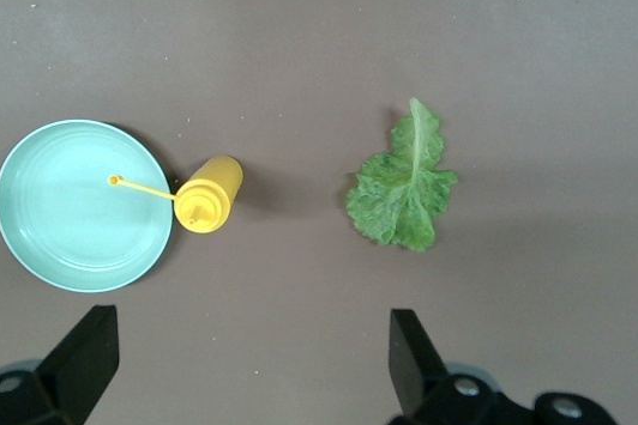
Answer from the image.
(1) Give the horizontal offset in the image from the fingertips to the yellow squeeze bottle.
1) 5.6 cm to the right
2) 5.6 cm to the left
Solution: 2
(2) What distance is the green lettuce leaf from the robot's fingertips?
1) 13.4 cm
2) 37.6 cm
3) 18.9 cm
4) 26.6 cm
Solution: 2
